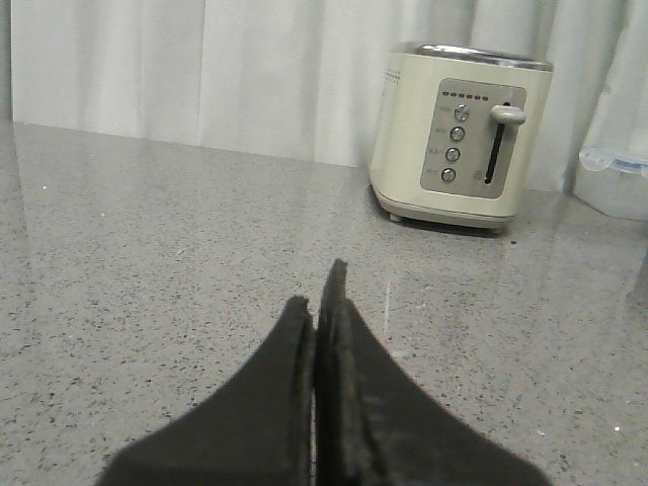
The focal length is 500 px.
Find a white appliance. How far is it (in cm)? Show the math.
Pixel: (462, 106)
Edge pixels: (444, 222), (473, 48)
Size in the image = sqrt((473 - 444)**2 + (222 - 48)**2) = 176 px
Physical size ~ 16.8 cm
Distance = focal length * physical size / size in the image = 500 * 16.8 / 176 = 47.7 cm
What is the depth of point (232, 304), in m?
0.33
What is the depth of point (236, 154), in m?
0.75
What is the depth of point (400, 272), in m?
0.41
